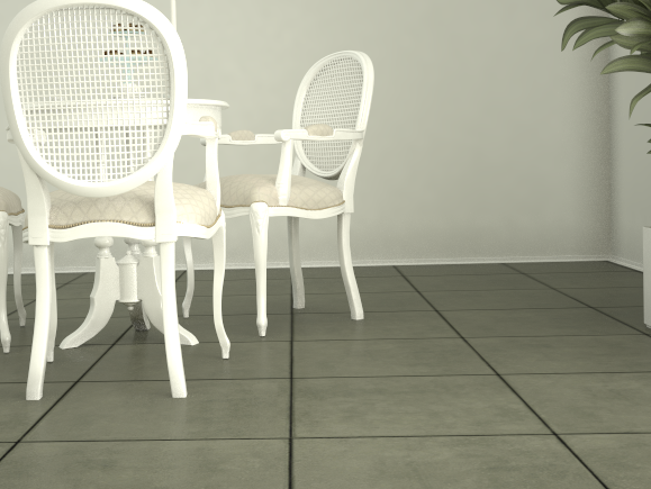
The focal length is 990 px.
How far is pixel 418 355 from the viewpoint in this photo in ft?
10.3

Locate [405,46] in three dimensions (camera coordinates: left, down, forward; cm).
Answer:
(-46, -114, 572)

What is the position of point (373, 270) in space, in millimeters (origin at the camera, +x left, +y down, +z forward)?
(-266, 142, 5566)

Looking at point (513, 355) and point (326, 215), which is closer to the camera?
point (513, 355)

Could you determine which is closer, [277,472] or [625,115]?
[277,472]

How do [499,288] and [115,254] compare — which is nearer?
[499,288]

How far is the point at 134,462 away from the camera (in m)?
2.07

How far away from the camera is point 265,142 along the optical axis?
162 inches

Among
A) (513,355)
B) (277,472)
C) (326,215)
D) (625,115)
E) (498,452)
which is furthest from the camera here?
(625,115)

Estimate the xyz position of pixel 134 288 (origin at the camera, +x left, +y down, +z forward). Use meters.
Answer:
(0.66, 0.15, 3.43)

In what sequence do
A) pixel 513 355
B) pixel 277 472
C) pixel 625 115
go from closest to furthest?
pixel 277 472, pixel 513 355, pixel 625 115

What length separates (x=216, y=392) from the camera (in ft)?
8.80

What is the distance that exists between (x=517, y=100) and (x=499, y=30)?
0.41 metres

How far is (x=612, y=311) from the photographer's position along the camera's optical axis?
13.0 ft

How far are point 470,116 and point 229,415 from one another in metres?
3.68

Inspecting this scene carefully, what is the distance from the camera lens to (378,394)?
265cm

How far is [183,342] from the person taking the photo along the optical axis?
339 centimetres

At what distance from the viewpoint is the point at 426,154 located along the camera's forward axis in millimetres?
5779

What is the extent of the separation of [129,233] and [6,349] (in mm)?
941

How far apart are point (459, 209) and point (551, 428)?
357cm

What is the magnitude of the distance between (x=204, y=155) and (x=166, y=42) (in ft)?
10.8

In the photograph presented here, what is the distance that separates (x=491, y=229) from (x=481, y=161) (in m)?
0.40

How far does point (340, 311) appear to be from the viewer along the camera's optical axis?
407cm
